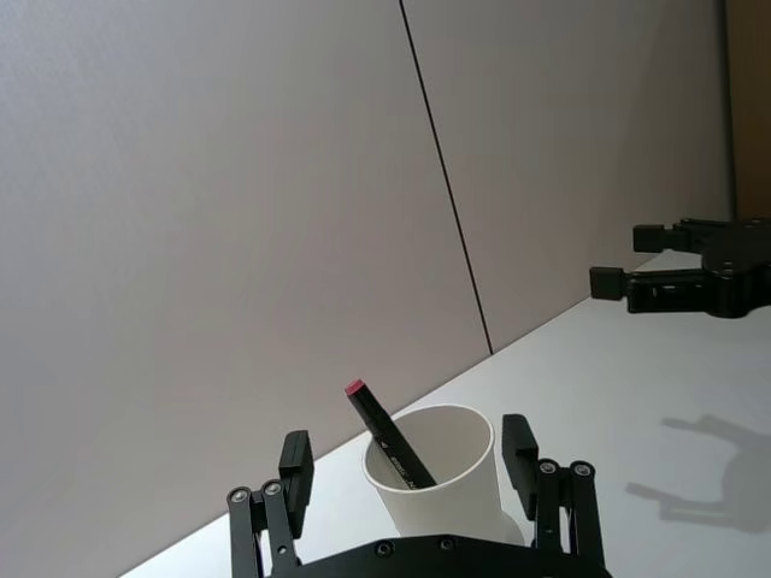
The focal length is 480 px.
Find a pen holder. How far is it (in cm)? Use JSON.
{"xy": [451, 436], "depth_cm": 34.1}
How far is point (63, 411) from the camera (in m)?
0.40
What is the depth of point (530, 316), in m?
0.65
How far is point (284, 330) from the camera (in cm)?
49.1
